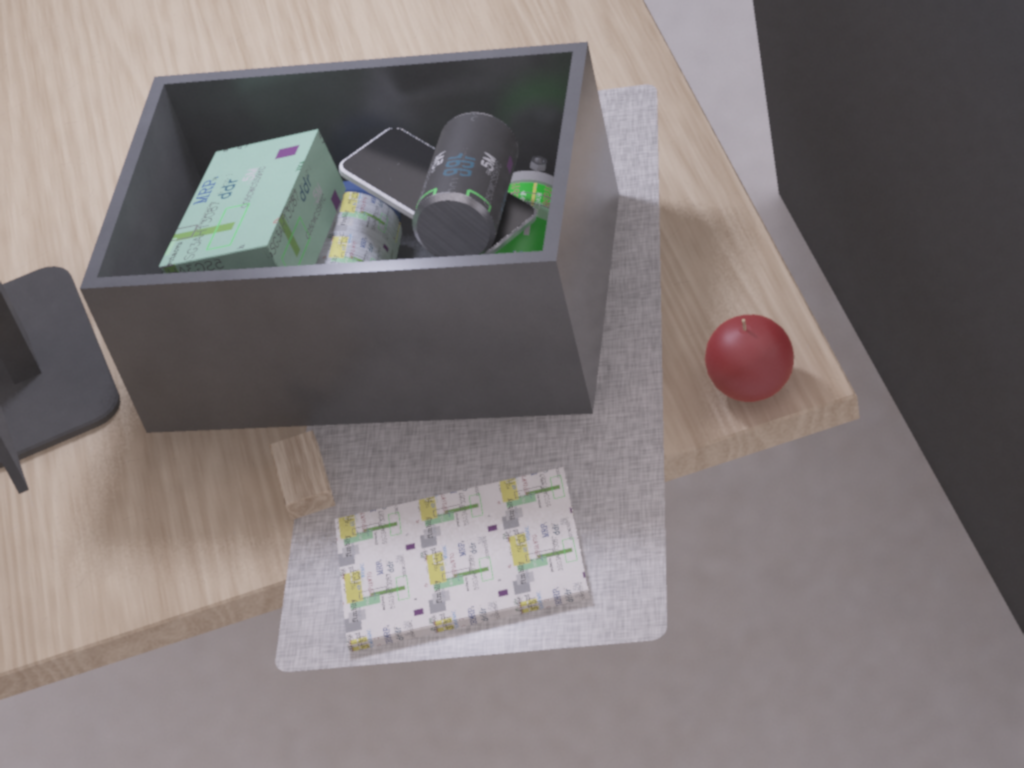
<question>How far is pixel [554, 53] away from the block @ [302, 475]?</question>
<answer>1.3 ft</answer>
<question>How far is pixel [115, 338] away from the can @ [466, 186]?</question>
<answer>1.0 ft</answer>
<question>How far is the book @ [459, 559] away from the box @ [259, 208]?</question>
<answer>1.1 ft</answer>
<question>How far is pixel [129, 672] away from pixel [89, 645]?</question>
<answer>4.0 ft</answer>
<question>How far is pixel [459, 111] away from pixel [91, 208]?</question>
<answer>1.3 ft</answer>
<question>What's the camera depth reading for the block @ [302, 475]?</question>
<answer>5.6 ft</answer>
